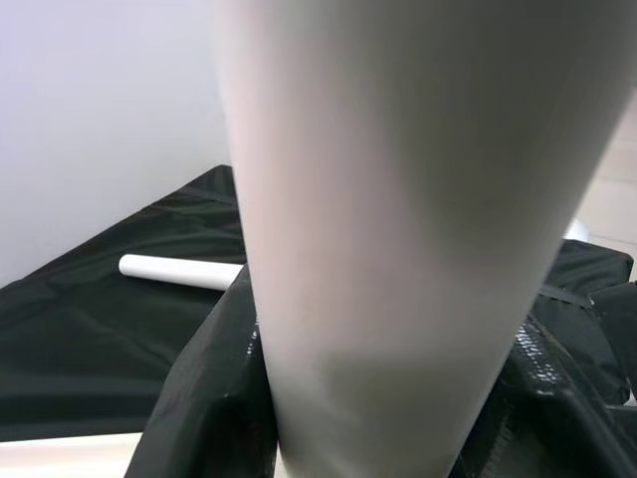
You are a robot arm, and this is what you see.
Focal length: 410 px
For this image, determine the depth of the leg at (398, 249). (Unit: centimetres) 5.0 centimetres from the camera.
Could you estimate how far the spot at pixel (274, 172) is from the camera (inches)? Estimated at 2.0 inches.
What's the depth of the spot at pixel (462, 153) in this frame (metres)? I'd say 0.043 metres.
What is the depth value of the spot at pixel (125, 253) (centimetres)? Looks like 54.2 centimetres.
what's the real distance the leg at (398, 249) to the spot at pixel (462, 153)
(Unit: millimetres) 13 millimetres
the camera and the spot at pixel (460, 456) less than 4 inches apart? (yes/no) Yes.
